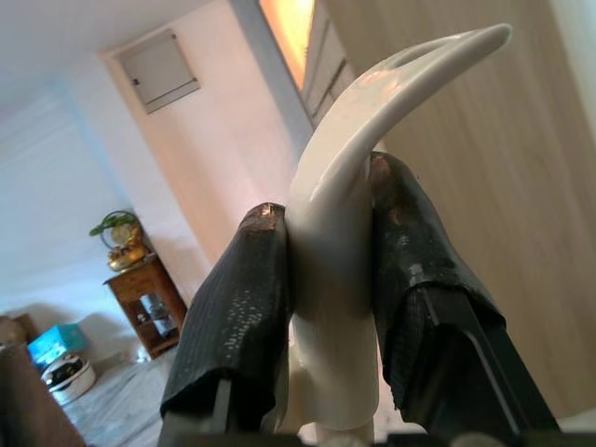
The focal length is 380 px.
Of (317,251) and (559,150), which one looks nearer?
(317,251)

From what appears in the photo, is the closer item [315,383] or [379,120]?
[379,120]

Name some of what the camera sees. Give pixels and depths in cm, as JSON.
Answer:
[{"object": "curved dustpan handle", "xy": [358, 158], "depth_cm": 6.8}]

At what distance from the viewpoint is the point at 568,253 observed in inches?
36.88

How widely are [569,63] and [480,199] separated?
0.350 metres

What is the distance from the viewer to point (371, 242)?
0.075 m

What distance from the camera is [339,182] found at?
0.227 feet

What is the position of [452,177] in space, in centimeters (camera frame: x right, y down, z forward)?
(36.5, -10.1, 89.7)

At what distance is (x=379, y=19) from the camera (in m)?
0.849

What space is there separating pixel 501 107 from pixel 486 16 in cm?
20.3

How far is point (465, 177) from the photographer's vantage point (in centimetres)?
89.7

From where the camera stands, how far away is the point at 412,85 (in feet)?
0.207

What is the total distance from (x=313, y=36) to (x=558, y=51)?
2.167ft

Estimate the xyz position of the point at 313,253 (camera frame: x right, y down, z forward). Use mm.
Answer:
(3, 7, 77)

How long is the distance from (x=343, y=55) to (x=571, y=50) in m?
0.504

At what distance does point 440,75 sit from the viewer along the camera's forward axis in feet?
0.207

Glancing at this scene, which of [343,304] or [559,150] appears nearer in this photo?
[343,304]

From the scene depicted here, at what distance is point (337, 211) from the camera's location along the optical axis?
71 mm
